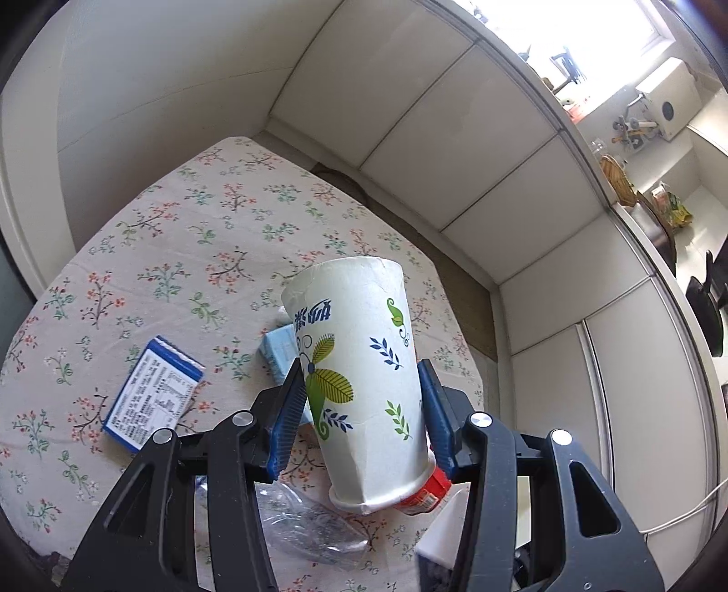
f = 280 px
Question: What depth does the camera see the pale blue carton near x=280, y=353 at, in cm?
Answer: Around 24.6 cm

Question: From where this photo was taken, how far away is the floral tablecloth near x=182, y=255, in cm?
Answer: Around 25.4 cm

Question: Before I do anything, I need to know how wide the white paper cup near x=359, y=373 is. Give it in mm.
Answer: Around 39 mm

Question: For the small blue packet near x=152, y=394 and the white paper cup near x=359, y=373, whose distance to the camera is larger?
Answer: The small blue packet

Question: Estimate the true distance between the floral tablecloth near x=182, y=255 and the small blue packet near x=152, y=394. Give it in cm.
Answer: Around 15.2 cm

